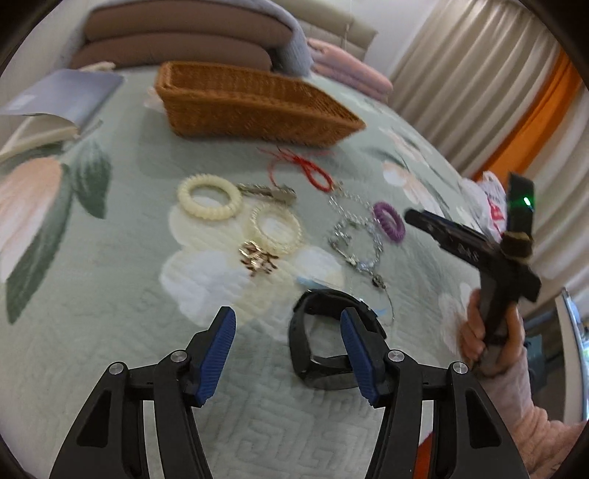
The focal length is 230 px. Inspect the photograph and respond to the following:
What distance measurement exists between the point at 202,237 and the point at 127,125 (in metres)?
0.208

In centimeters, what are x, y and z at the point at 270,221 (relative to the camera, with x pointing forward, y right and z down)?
(19.0, -1.6, -2.6)

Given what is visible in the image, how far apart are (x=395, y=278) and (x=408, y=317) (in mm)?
43

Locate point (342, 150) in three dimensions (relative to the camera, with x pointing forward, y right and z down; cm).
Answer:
(34.8, 8.8, -17.1)

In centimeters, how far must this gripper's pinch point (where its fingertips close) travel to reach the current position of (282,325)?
2.0

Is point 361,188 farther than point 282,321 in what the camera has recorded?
Yes

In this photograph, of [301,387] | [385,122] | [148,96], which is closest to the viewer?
[301,387]

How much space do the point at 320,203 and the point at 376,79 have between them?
1465 mm

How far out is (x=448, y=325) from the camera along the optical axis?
0.694 feet

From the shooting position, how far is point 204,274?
14.2 cm

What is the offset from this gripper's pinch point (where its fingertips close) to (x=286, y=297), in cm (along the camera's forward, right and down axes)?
(2.7, -0.2, -0.3)

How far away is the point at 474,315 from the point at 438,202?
1.051ft

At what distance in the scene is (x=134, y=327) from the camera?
0.105m

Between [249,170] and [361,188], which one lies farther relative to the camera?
[361,188]

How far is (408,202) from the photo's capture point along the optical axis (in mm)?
335

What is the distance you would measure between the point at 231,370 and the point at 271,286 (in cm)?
6.4

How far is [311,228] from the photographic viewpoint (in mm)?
207

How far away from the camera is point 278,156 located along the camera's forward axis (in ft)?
0.839

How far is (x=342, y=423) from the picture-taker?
4.65 inches

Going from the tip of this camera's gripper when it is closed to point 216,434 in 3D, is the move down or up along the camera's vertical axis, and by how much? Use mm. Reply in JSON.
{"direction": "down", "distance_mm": 66}

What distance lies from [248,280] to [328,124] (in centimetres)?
22.5

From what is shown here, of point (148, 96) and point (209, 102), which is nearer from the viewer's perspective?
point (209, 102)

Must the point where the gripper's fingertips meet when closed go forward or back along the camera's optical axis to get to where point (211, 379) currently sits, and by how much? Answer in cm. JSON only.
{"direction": "back", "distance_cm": 6.1}

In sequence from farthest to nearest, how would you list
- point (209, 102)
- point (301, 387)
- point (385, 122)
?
point (385, 122), point (209, 102), point (301, 387)

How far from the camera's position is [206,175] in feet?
0.609

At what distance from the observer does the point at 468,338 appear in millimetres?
191

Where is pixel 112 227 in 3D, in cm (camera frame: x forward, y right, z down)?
(13.0, -13.2, -1.9)
